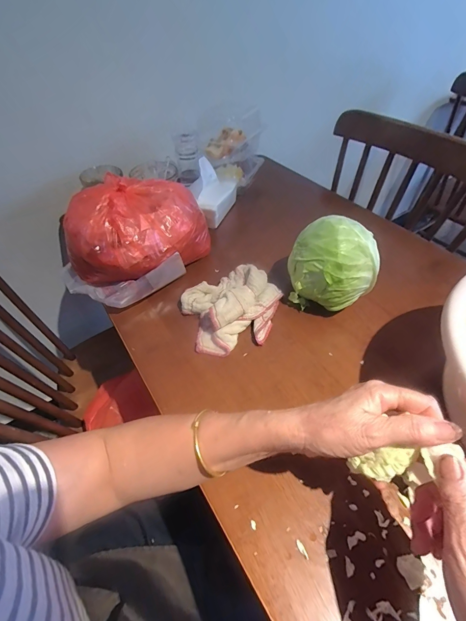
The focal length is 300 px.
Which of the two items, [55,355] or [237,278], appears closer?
[237,278]

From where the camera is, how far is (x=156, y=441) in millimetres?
294

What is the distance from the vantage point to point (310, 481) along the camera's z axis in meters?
0.321

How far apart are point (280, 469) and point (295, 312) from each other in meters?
0.237

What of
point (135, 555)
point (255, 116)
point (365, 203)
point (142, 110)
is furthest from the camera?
point (365, 203)

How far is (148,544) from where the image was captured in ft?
1.470

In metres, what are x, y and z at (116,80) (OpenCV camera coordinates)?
(-0.155, -0.304, 0.392)

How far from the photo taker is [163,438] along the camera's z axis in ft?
0.962

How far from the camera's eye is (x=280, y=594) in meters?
0.263

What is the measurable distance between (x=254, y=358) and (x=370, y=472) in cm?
21.1

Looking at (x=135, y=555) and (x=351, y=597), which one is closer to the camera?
(x=351, y=597)

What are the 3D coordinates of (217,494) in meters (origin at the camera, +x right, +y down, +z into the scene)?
(-0.017, 0.193, 0.309)

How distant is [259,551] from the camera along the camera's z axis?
0.923 ft

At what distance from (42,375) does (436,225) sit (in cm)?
97.4

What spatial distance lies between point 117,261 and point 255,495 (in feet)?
1.224

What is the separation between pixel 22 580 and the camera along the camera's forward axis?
189 mm

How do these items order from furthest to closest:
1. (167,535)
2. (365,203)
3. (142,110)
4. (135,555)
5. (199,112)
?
(365,203)
(199,112)
(142,110)
(167,535)
(135,555)

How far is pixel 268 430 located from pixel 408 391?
121 millimetres

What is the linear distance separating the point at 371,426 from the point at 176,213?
0.402m

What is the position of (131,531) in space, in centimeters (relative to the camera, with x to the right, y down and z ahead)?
(-15.8, 34.3, 45.5)

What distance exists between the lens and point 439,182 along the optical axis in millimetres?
673

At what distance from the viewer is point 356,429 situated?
0.739 feet

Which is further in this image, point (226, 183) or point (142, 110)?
point (226, 183)
